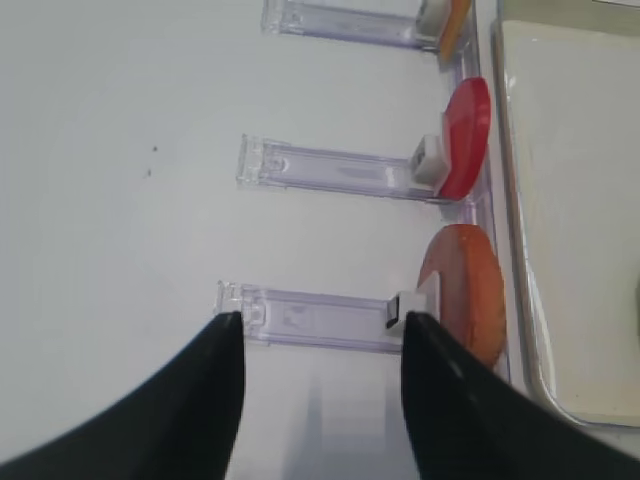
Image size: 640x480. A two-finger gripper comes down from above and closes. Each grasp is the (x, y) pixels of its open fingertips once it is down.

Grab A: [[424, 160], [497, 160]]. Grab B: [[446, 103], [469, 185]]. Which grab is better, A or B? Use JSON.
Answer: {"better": "A", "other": "too_narrow"}

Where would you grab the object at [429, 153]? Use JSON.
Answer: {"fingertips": [[409, 140], [505, 145]]}

